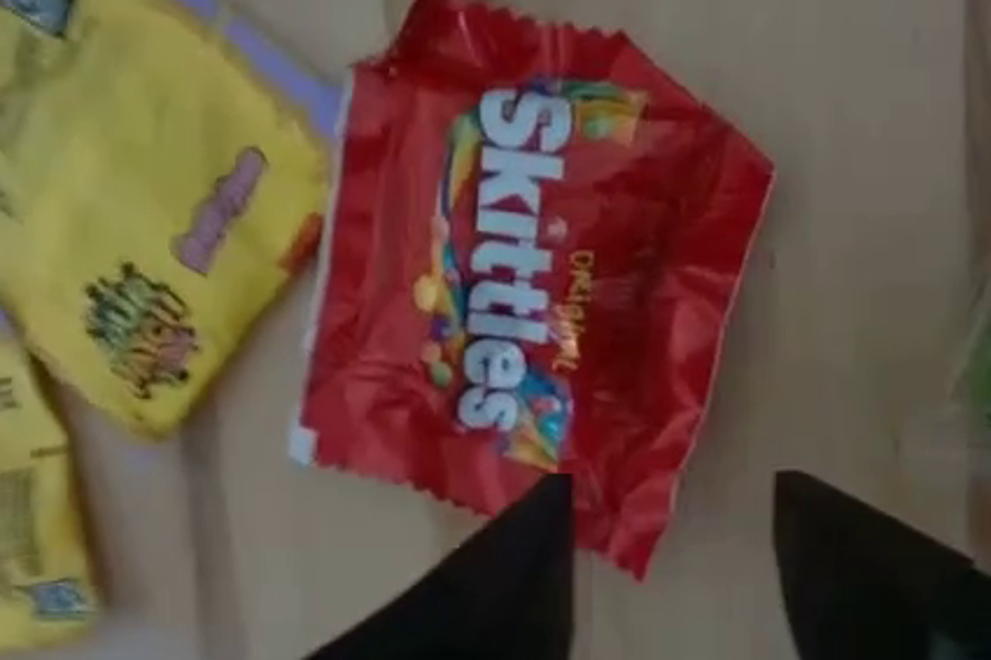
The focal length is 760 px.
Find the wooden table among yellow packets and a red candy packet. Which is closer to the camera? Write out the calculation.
Wooden table among yellow packets: pixel (236, 507), depth: about 14.9 cm
Red candy packet: pixel (521, 278), depth: about 11.8 cm
Compare the depths: 11.8 < 14.9
Answer: red candy packet
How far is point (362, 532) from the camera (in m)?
0.144
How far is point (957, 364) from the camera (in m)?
0.118
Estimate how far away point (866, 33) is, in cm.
11.5
